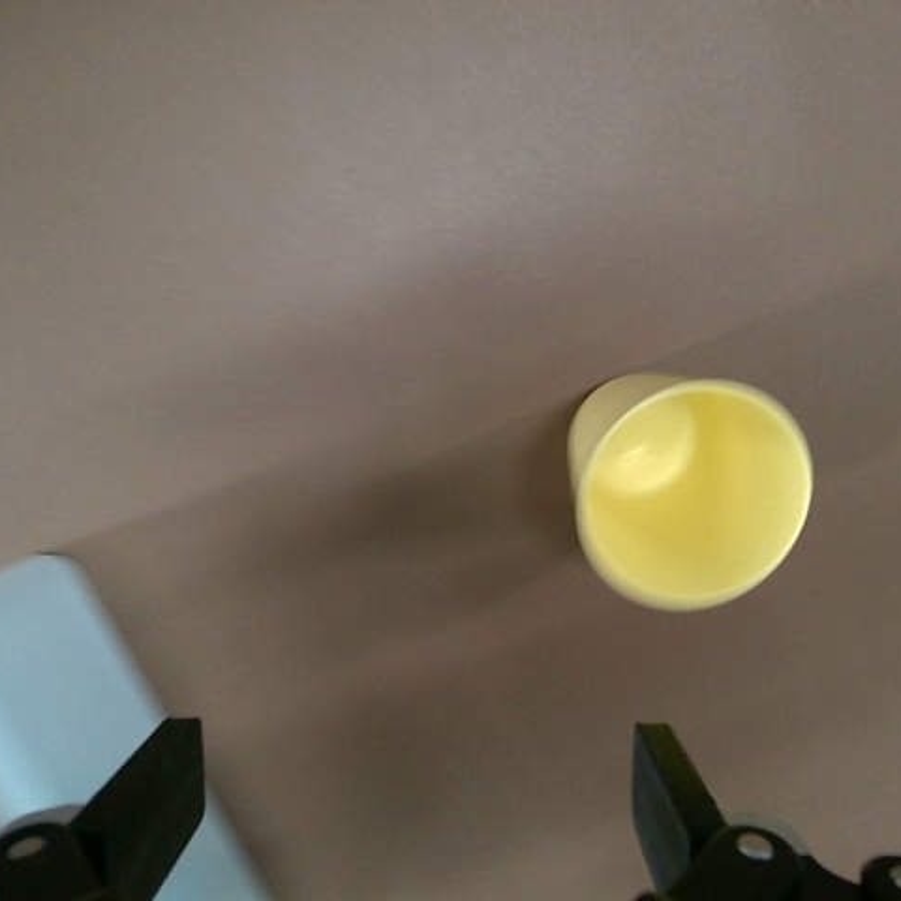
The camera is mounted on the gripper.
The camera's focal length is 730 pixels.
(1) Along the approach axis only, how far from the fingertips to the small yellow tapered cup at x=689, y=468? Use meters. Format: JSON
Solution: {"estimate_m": 0.156}
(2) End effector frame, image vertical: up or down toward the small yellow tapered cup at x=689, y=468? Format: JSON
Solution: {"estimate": "up"}
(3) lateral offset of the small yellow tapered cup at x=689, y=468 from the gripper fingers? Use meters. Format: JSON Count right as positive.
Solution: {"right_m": 0.107}
